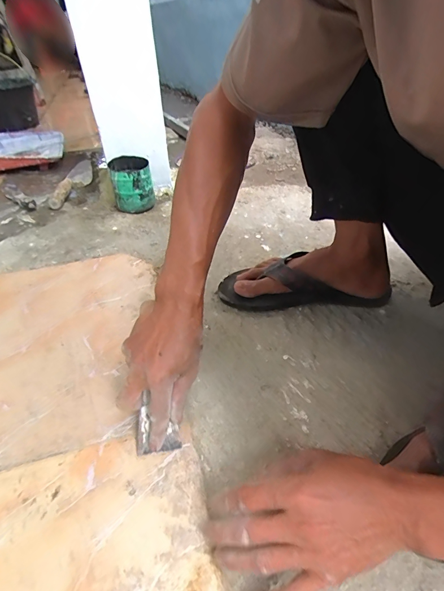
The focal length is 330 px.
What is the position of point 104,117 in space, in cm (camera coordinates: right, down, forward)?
(-27.0, -40.9, 76.5)

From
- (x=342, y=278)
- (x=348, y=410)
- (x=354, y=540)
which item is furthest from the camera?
(x=342, y=278)

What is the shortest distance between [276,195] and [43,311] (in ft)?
2.06

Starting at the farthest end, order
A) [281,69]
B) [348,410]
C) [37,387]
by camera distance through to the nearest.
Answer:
1. [37,387]
2. [348,410]
3. [281,69]

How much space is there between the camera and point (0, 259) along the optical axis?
70.3 cm

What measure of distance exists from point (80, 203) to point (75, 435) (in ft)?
2.32

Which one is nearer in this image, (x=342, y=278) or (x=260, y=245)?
(x=342, y=278)

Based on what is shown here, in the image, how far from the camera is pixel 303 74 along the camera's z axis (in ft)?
0.96

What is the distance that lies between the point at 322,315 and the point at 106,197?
2.234 ft

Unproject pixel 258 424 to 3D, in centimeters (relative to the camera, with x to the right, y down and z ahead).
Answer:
(4.2, 15.0, 38.6)

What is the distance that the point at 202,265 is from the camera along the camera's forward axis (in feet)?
1.20

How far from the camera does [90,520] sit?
12.59 inches

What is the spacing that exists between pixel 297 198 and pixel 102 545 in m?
0.81

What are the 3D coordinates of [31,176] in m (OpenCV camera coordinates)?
(-0.611, -0.384, 1.070)

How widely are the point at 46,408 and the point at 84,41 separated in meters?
0.71

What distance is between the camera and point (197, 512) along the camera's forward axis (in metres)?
0.32

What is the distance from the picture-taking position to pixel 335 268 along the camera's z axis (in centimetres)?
49.7

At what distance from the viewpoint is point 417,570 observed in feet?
0.93

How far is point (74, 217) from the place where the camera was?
0.84m

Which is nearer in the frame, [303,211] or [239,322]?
[239,322]

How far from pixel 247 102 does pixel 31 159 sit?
3.354 ft

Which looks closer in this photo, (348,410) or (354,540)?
(354,540)

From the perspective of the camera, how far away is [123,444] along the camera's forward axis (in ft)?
1.23
